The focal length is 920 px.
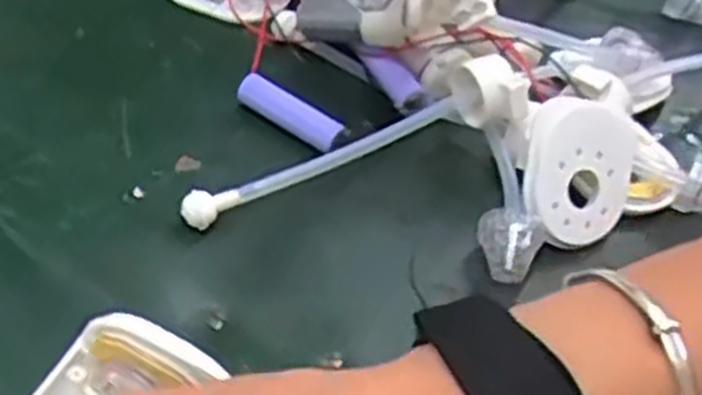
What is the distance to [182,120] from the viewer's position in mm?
397

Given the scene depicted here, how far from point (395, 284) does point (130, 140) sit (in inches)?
5.06

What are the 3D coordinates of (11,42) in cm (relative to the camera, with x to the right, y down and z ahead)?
(-15.2, -7.0, 40.8)

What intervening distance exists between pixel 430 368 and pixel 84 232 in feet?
0.526

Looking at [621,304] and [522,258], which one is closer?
[621,304]

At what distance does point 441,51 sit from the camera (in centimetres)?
39.8

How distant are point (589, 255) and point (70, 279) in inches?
7.90

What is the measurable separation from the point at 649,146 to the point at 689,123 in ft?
0.183

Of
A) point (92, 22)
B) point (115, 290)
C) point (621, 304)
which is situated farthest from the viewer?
point (92, 22)

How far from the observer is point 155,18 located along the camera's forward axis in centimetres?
43.6

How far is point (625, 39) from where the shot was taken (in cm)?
40.1

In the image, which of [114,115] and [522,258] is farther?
[114,115]

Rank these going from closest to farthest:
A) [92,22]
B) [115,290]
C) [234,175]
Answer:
[115,290] < [234,175] < [92,22]

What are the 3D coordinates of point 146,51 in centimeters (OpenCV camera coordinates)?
(-9.4, -6.7, 42.2)

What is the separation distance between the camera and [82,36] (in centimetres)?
42.1

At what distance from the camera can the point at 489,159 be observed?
39.0 centimetres

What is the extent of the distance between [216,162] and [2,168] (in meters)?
0.085

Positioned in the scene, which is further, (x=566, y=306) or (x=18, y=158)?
(x=18, y=158)

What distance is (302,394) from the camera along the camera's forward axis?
240 millimetres

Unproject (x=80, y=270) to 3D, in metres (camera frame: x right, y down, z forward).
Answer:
(-0.099, 0.027, 0.333)

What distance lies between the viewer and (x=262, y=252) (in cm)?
34.8

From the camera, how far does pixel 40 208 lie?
1.129 feet

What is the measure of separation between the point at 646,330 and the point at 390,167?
161mm
